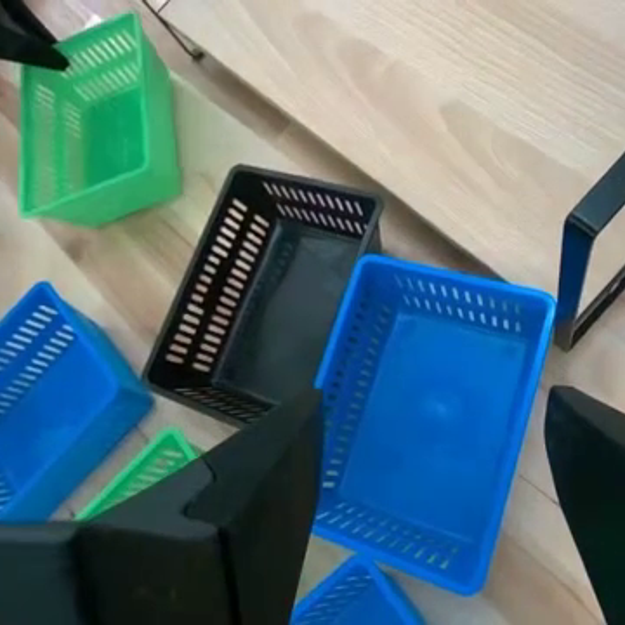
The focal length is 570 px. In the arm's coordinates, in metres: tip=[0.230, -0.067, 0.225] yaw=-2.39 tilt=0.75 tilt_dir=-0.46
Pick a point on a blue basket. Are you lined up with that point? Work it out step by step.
Blue basket: pixel (37, 405)
Where the gripper would land if lowered straight down: (535, 474)
Gap right in the image ≈ -0.361 m
Gap up in the image ≈ 0.055 m
Image right, in the arm's axes = (cos(yaw), sin(yaw)) = (cos(-2.39), sin(-2.39)) = (-0.731, -0.683)
Image up, in the arm's axes = (-sin(yaw), cos(yaw)) = (0.683, -0.731)
Move = gap right · image right + gap up · image up = -0.361 · (-0.731, -0.683) + 0.055 · (0.683, -0.731) = (0.301, 0.206) m
New position = tip + move = (0.230, -0.067) + (0.301, 0.206) = (0.531, 0.139) m
Length of the move = √(0.301² + 0.206²) = 0.365 m
Lined up (within 0.02 m)? 0.365 ≥ 0.02, so no
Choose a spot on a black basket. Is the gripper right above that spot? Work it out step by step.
Black basket: pixel (292, 231)
Where the gripper would land if lowered straight down: (535, 474)
Gap right in the image ≈ -0.157 m
Gap up in the image ≈ 0.174 m
Image right, in the arm's axes = (cos(yaw), sin(yaw)) = (cos(-2.39), sin(-2.39)) = (-0.731, -0.683)
Image up, in the arm's axes = (-sin(yaw), cos(yaw)) = (0.683, -0.731)
Move = gap right · image right + gap up · image up = -0.157 · (-0.731, -0.683) + 0.174 · (0.683, -0.731) = (0.234, -0.020) m
New position = tip + move = (0.230, -0.067) + (0.234, -0.020) = (0.464, -0.087) m
Length of the move = √(0.234² + (-0.020)²) = 0.235 m
Lined up (within 0.02 m)? 0.235 ≥ 0.02, so no
